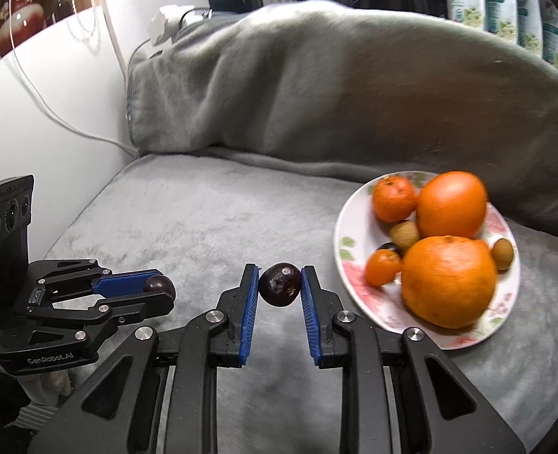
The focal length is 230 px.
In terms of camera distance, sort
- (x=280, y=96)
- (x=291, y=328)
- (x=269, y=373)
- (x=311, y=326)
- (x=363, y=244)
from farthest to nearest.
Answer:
(x=280, y=96) → (x=363, y=244) → (x=291, y=328) → (x=269, y=373) → (x=311, y=326)

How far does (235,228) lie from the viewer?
0.803ft

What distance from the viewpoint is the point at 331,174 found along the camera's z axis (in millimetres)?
277

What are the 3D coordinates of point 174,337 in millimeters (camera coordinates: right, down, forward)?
(-38, 41, 72)

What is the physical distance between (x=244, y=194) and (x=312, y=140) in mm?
105

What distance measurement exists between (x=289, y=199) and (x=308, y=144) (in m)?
0.074

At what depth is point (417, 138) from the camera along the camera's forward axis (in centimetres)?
19.7

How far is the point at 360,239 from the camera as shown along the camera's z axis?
187 millimetres

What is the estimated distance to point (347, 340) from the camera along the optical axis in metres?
0.072

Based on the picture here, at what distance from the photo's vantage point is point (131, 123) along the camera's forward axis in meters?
0.347

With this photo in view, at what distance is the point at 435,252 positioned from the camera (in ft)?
0.369

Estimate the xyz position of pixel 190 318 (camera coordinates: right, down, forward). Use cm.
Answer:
(-7.7, 8.1, 18.2)

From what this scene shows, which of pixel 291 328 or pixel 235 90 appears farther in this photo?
pixel 235 90

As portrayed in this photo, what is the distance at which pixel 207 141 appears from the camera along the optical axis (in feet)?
1.097

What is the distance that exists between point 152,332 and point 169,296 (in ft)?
0.253

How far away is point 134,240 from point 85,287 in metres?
0.138

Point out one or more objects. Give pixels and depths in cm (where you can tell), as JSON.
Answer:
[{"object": "cable", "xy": [47, 109]}, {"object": "white floral plate", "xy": [354, 288], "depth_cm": 14.8}, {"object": "raised grey backrest", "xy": [351, 88], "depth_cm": 18.4}, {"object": "grey blanket-covered cushion", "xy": [206, 216], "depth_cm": 26.5}]

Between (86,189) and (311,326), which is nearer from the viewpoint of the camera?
(311,326)
